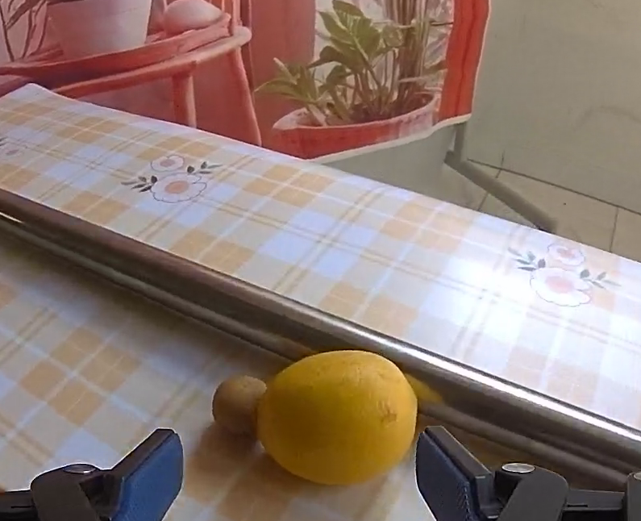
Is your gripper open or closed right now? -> It is open
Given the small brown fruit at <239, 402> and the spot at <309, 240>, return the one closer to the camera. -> the small brown fruit at <239, 402>
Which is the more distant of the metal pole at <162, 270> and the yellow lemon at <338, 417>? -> the metal pole
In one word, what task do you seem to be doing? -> Grasping
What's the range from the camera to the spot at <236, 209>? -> about 40.8cm
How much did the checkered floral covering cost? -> I can't tell its price from the photo.
